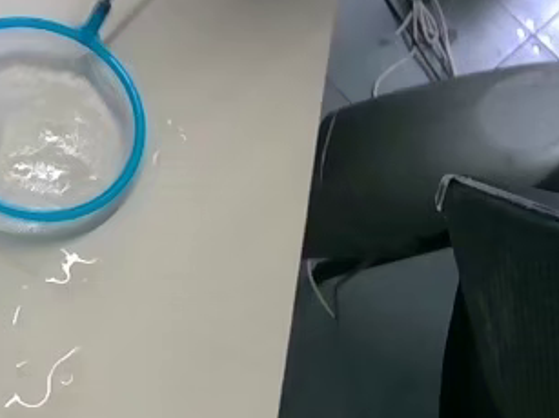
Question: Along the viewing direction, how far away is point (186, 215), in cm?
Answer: Around 24.5cm.

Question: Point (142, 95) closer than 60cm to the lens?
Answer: Yes.

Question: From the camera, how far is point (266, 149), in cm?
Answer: Around 26.8cm.

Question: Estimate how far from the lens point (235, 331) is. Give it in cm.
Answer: Around 23.0cm.

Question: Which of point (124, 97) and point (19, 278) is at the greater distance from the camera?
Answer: Point (124, 97).

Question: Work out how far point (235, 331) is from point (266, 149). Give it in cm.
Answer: Around 7.3cm.

